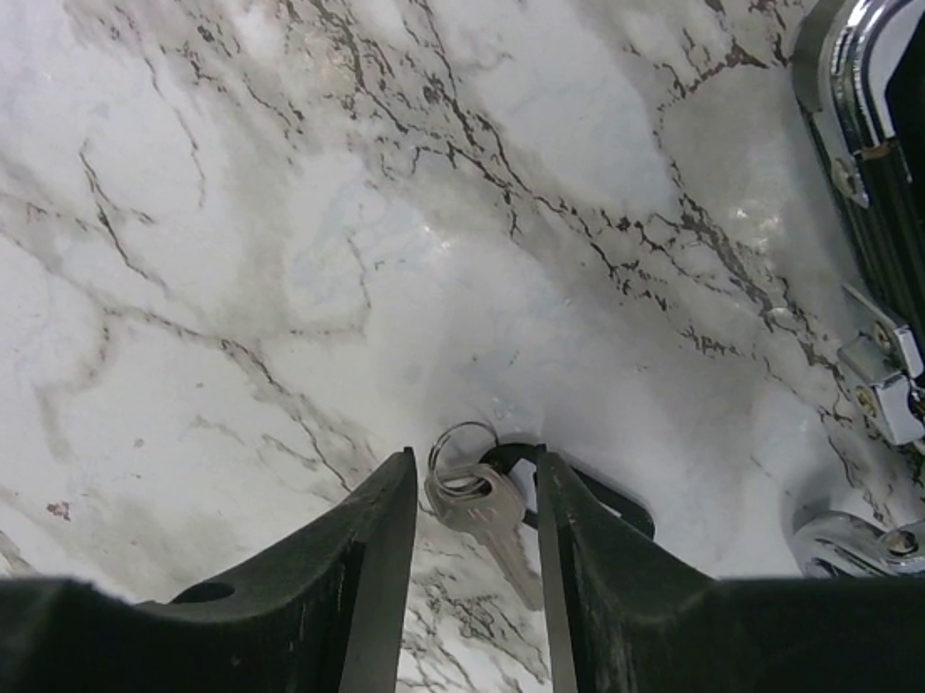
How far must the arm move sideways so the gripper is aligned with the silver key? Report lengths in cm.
Around 0.3 cm to the right.

